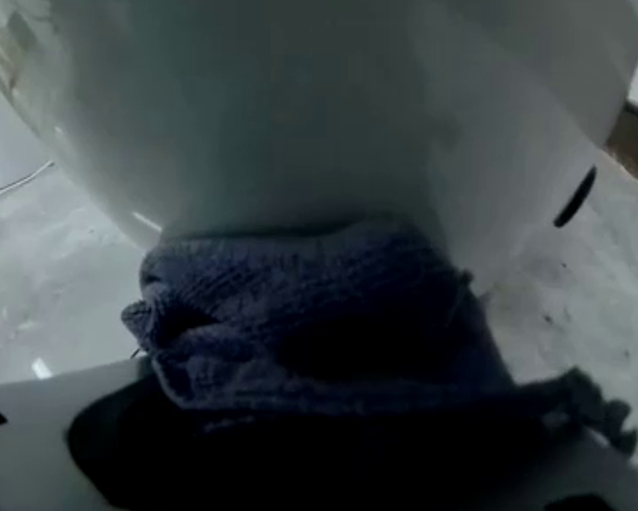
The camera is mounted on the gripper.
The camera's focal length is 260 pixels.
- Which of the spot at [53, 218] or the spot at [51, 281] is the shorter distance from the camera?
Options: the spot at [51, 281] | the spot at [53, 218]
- the spot at [51, 281]
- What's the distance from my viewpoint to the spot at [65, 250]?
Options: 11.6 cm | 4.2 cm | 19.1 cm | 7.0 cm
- 19.1 cm
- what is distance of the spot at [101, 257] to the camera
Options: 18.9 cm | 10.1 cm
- 18.9 cm
